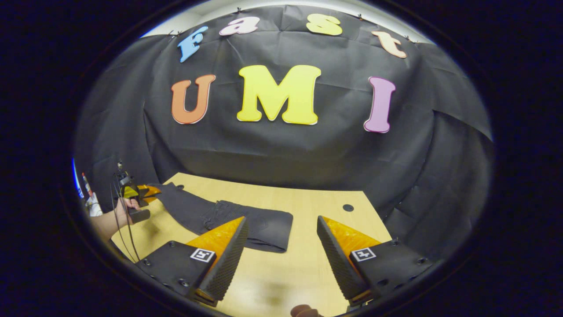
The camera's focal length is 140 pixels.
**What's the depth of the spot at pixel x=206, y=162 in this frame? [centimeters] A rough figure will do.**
67 cm

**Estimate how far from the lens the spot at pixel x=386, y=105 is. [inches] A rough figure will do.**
19 in

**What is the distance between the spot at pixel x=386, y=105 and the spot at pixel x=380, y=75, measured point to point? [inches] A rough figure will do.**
7 in

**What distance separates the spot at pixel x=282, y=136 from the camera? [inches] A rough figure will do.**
23 in

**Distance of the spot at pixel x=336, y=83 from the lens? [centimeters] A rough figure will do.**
48 cm

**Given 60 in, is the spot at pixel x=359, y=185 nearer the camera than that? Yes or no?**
yes

